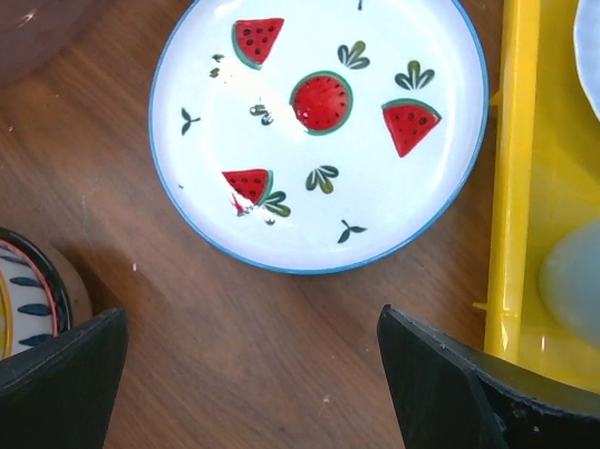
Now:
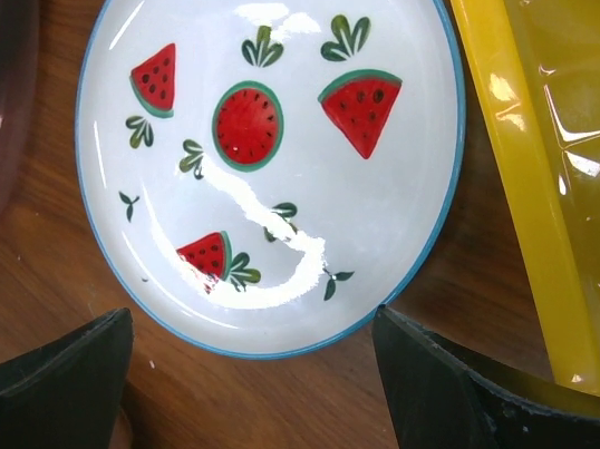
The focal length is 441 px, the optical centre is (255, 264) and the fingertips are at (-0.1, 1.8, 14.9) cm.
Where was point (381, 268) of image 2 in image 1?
[387, 232]
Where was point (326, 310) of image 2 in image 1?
[335, 249]
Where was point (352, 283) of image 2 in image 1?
[363, 236]
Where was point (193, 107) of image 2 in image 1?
[280, 71]
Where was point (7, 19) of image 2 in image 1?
out of view
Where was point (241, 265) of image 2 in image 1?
[276, 200]
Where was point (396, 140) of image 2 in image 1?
[425, 153]
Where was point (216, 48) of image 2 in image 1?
[318, 39]
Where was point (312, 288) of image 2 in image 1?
[330, 231]
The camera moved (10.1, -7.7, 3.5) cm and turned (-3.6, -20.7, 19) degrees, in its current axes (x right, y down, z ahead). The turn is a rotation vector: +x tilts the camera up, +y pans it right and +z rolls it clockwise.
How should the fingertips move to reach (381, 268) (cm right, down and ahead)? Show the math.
Match in image 1: (387, 232)
Lens distortion: small
Corrected for the turn = (387, 232) rotated by (3.6, 20.7, -19) degrees = (562, 115)
Disparity in x = 562 − 381 = 181 px
Pixels from centre = 562 − 255 = 307 px
Depth = (focal length × move right − pixels from centre × move ahead) ÷ disparity = (441 × 10.1 − 307 × 3.5) ÷ 181 = (4454.1 − 1074.5) ÷ 181 = 3379.6 ÷ 181 = 18.7 cm
Right of the camera = (x − centre x) × depth ÷ focal length = (381 − 255) × 18.7 ÷ 441 = 5.3 cm
Down from the camera = (y − centre y) × depth ÷ focal length = (268 − 264) × 18.7 ÷ 441 = 0.2 cm
Offset = (right, down, depth) − fingertips = (5.3, 0.2, 18.7) − (-0.1, 1.8, 14.9) = (5.4, -1.6, 3.8) cm
Between the fingers? no
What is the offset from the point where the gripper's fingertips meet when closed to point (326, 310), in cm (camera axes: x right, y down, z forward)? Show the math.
Match in image 1: (335, 249)
Lens distortion: small
Corrected for the turn = (335, 249) rotated by (3.6, 20.7, -19) degrees = (501, 159)
Disparity in x = 501 − 326 = 175 px
Pixels from centre = 501 − 255 = 246 px
Depth = (focal length × move right − pixels from centre × move ahead) ÷ disparity = (441 × 10.1 − 246 × 3.5) ÷ 175 = (4454.1 − 861) ÷ 175 = 3593.1 ÷ 175 = 20.5 cm
Right of the camera = (x − centre x) × depth ÷ focal length = (326 − 255) × 20.5 ÷ 441 = 3.3 cm
Down from the camera = (y − centre y) × depth ÷ focal length = (310 − 264) × 20.5 ÷ 441 = 2.1 cm
Offset = (right, down, depth) − fingertips = (3.3, 2.1, 20.5) − (-0.1, 1.8, 14.9) = (3.4, 0.3, 5.6) cm
Between the fingers? no
